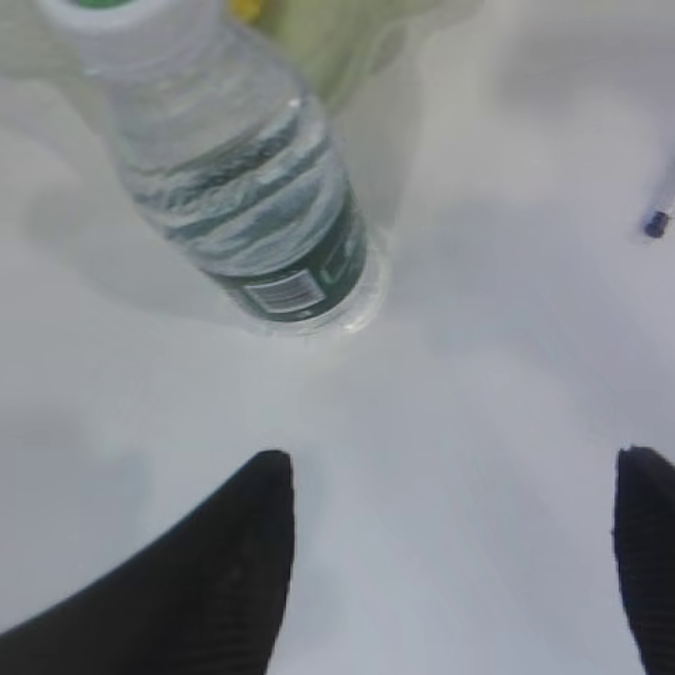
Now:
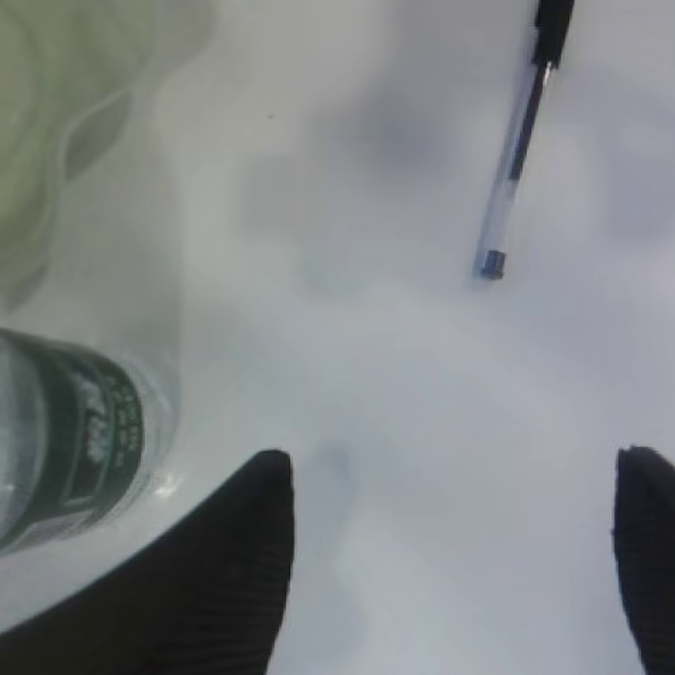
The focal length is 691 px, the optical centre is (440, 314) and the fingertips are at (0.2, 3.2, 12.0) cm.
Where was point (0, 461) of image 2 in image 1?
[320, 200]
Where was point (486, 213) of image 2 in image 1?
[662, 183]
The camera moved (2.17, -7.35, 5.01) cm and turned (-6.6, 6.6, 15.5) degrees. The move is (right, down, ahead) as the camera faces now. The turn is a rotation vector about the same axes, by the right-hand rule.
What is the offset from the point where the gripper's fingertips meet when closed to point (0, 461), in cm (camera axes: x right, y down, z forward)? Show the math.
Same point in image 1: (320, 200)
Lens distortion: small
Without the rotation = (320, 200) rotated by (6.6, -6.6, -15.5) degrees = (194, 162)
Disparity in y = 162 - 461 = -299 px
Pixels from centre = 162 - 314 = -152 px
Depth = (focal length * move down - pixels from centre * move ahead) / disparity = (691 * (-7.35) - (-152) * 5.01) / (-299) = (-5078.85 - (-761.52)) / (-299) = -4317.33 / (-299) = 14.4 cm
Right of the camera = (x - centre x) * depth / focal length = (0 - 440) * 14.4 / 691 = -9.2 cm
Down from the camera = (y - centre y) * depth / focal length = (461 - 314) * 14.4 / 691 = 3.1 cm
Offset = (right, down, depth) - fingertips = (-9.2, 3.1, 14.4) - (0.2, 3.2, 12.0) = (-9.4, -0.1, 2.4) cm
Between the fingers? no
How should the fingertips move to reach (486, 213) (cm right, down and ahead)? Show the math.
Same point in image 1: (662, 183)
Lens distortion: small
Without the rotation = (662, 183) rotated by (6.6, -6.6, -15.5) degrees = (530, 59)
Disparity in y = 59 - 213 = -154 px
Pixels from centre = 59 - 314 = -255 px
Depth = (focal length * move down - pixels from centre * move ahead) / disparity = (691 * (-7.35) - (-255) * 5.01) / (-154) = (-5078.85 - (-1277.55)) / (-154) = -3801.3 / (-154) = 24.7 cm
Right of the camera = (x - centre x) * depth / focal length = (486 - 440) * 24.7 / 691 = 1.6 cm
Down from the camera = (y - centre y) * depth / focal length = (213 - 314) * 24.7 / 691 = -3.6 cm
Offset = (right, down, depth) - fingertips = (1.6, -3.6, 24.7) - (0.2, 3.2, 12.0) = (1.4, -6.8, 12.7) cm
Between the fingers? no
